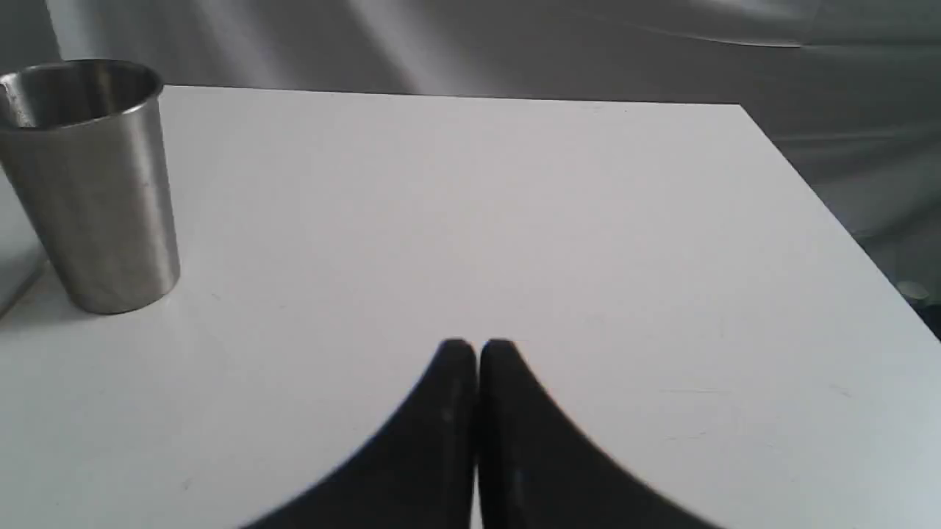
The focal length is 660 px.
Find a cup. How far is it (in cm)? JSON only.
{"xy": [92, 184], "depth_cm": 31.3}
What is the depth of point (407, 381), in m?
0.346
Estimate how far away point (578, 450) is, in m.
0.079
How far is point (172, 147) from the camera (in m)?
0.535
